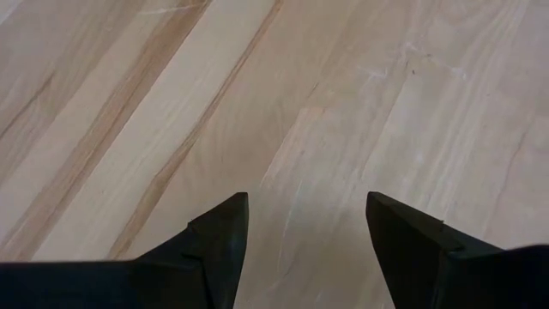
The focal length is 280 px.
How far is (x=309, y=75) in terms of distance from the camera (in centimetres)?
17.1

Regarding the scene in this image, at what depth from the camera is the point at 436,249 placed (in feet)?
0.217

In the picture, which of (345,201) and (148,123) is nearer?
(345,201)

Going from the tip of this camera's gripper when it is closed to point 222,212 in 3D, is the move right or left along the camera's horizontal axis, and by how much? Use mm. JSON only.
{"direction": "left", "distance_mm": 27}

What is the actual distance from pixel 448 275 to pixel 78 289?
0.222ft

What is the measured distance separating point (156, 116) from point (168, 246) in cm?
12.8

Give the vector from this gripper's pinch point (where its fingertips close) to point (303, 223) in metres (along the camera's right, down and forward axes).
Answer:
(0.004, 0.017, 0.036)

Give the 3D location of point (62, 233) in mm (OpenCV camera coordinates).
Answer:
(-121, 44, 156)

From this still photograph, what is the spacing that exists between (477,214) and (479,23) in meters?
0.118

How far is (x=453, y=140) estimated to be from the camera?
151 millimetres

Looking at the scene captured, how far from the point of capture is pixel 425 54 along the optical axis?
0.167 m

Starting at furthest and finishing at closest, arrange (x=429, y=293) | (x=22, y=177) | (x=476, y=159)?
1. (x=22, y=177)
2. (x=476, y=159)
3. (x=429, y=293)

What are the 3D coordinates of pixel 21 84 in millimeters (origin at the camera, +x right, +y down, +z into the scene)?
(-175, -49, 189)

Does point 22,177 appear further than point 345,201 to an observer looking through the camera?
Yes

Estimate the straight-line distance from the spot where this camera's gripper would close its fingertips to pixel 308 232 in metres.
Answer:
0.041

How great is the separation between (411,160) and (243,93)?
104mm

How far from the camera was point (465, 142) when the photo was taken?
15.0cm

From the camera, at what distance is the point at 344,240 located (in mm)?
141

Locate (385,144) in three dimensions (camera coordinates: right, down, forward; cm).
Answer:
(6.1, -0.6, 15.3)

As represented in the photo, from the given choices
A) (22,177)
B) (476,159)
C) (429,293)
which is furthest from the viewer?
(22,177)

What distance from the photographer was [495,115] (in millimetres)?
152

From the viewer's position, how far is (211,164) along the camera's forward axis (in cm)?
16.0

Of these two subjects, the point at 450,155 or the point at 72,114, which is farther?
the point at 72,114

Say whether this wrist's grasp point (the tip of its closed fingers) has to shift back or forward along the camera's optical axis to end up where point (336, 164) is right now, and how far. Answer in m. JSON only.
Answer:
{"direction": "forward", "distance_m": 0.044}

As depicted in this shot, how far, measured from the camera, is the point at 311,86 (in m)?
0.168

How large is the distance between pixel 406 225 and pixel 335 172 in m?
0.076

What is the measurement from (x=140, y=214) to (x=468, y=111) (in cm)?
19.3
